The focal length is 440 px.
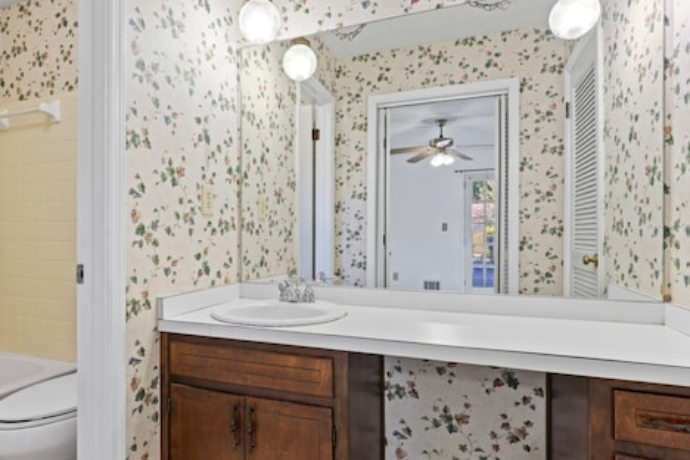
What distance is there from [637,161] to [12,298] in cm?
323

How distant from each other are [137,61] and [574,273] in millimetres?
1692

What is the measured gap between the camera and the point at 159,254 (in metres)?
1.50

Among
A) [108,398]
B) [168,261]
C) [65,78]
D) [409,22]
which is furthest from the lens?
[65,78]

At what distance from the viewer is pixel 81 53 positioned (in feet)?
4.28

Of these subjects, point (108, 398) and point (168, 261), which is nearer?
point (108, 398)

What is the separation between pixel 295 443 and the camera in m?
1.36

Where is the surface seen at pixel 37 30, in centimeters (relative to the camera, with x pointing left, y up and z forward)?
(189, 123, 250)

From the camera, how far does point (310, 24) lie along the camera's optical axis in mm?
1913

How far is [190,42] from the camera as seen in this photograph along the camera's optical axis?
167cm

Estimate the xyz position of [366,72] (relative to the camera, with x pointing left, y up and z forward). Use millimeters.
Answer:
(-82, 672, 1901)

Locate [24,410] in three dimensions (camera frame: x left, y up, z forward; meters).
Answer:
(1.25, -0.70, 1.57)

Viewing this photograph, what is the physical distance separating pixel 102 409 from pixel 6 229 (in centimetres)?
193

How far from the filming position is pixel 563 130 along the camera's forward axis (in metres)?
1.68

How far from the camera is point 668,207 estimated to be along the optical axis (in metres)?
1.49

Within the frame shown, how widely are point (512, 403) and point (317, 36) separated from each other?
170 cm

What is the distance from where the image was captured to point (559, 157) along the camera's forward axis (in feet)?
5.55

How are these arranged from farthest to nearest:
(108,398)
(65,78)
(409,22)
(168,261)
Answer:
(65,78), (409,22), (168,261), (108,398)

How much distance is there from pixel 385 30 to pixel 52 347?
2.50 meters

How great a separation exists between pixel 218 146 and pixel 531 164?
1.25 metres

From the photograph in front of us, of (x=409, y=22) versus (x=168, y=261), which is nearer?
(x=168, y=261)

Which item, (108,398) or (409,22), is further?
(409,22)

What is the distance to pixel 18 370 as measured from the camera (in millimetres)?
2432
